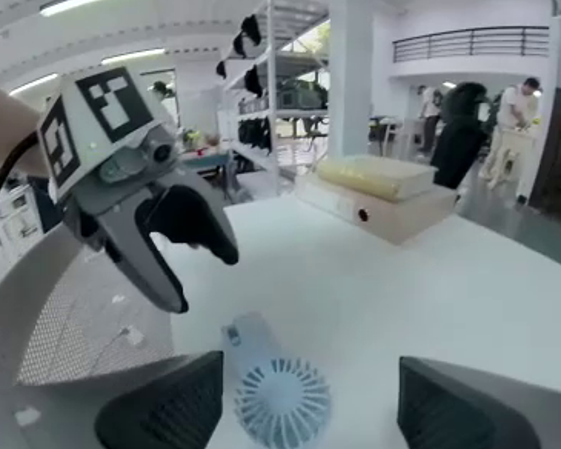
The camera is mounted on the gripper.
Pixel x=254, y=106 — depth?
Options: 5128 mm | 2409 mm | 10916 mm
2409 mm
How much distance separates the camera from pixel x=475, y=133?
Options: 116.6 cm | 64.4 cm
64.4 cm
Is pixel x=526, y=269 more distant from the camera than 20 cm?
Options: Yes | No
Yes
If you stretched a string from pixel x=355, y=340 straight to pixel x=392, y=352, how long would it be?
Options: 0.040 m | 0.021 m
0.040 m
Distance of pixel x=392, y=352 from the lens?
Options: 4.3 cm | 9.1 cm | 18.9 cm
18.9 cm
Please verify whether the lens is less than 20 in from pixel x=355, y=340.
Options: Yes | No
Yes
